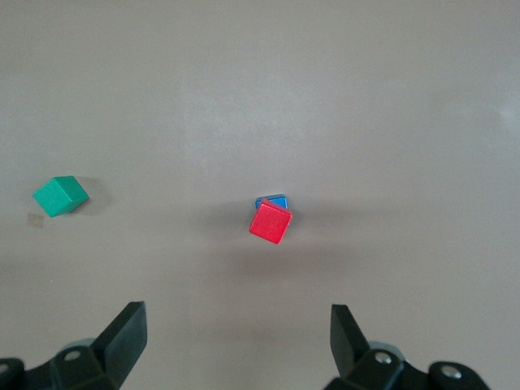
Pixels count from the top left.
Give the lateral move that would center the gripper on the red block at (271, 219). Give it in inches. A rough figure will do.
Right: 1 inch.

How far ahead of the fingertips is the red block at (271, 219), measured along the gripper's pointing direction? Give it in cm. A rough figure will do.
About 29 centimetres.

